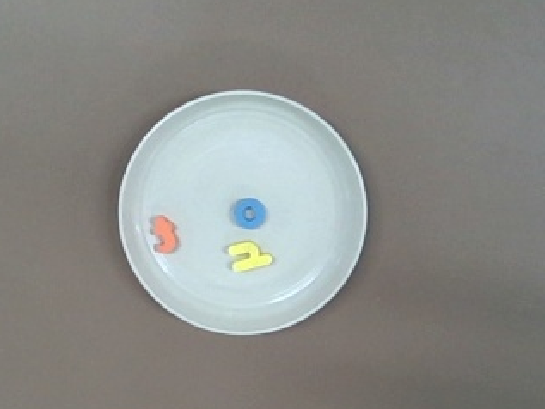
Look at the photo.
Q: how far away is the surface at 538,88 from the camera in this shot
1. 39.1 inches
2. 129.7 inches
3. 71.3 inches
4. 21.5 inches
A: 4
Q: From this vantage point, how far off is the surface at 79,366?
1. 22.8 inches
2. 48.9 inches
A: 1
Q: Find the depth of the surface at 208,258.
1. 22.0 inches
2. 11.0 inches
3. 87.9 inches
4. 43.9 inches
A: 1
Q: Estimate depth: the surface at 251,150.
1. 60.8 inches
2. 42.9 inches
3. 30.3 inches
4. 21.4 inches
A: 4
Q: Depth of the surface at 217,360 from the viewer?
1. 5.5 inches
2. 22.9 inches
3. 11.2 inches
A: 2
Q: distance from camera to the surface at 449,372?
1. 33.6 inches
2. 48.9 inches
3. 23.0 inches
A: 3
